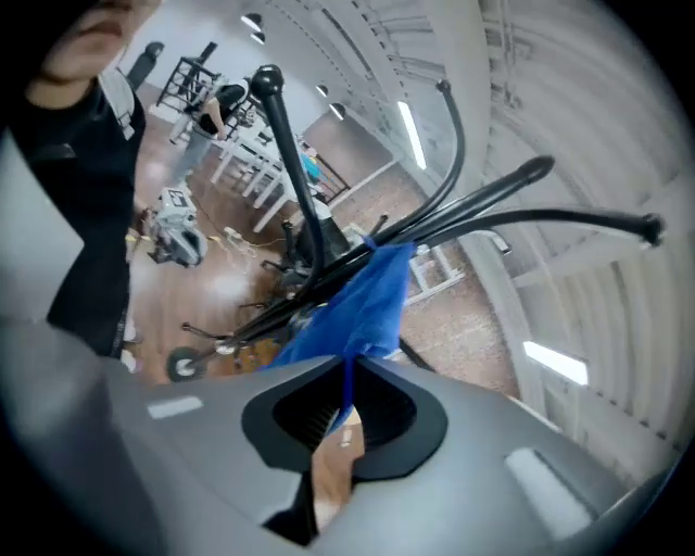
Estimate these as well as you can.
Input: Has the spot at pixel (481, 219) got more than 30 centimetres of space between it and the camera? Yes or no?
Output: no
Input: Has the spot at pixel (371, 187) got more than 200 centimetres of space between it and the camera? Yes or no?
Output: yes
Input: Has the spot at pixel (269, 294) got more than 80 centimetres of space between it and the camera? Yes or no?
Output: yes
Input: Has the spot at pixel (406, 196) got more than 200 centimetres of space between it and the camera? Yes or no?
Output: yes
